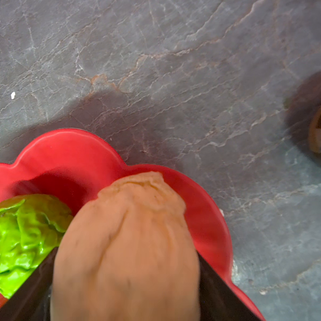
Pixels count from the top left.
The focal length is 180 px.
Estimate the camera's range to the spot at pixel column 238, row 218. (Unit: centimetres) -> 16.9 centimetres.
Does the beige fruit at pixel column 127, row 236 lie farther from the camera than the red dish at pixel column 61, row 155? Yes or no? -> no
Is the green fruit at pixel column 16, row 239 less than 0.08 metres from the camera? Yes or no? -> no
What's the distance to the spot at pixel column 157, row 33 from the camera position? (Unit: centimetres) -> I'd estimate 16.9 centimetres.
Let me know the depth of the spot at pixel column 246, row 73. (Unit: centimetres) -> That's 17.1 centimetres.
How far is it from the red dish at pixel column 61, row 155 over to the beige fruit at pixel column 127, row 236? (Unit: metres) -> Around 0.089 metres.
